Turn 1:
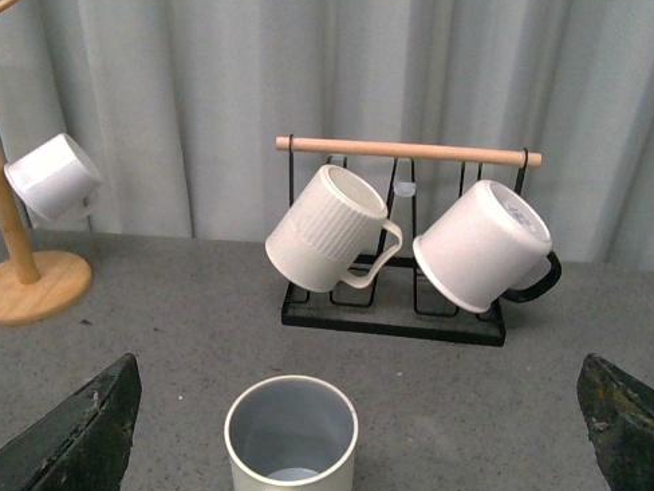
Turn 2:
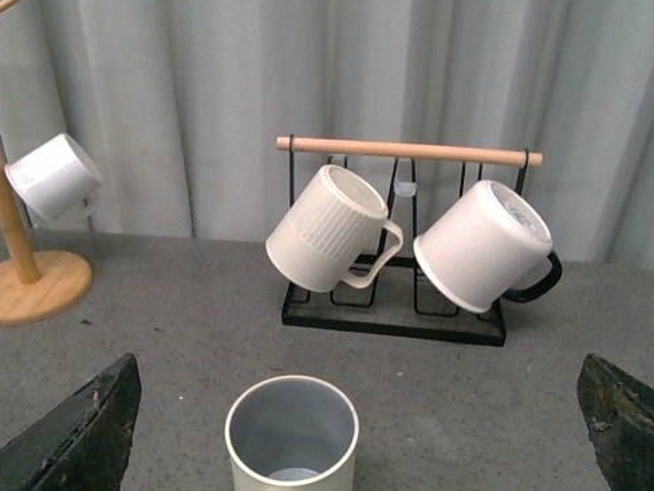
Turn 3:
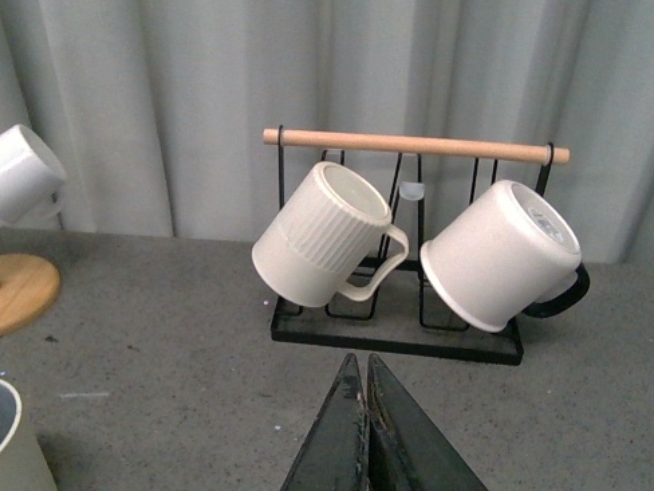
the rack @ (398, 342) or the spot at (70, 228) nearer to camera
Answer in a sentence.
The closer one is the rack @ (398, 342).
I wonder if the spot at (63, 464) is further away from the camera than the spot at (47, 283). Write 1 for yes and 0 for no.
0
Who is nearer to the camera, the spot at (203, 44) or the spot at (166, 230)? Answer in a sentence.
It's the spot at (203, 44).
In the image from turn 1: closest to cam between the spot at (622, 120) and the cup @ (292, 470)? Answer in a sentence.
The cup @ (292, 470) is closer to the camera.
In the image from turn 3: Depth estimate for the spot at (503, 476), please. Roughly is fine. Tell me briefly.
Looks like 380 millimetres.
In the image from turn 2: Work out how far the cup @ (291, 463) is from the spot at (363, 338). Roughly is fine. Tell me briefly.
~166 millimetres
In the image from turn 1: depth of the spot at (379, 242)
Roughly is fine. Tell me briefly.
Roughly 526 millimetres from the viewpoint.
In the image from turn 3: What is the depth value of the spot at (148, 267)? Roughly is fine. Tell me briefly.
About 582 millimetres from the camera.
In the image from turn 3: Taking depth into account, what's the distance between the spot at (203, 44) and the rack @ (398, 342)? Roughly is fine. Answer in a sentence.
It's about 337 millimetres.
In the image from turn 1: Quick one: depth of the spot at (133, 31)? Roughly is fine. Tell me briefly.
Approximately 551 millimetres.
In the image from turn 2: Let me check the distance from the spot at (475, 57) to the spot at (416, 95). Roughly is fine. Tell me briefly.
Roughly 77 millimetres.
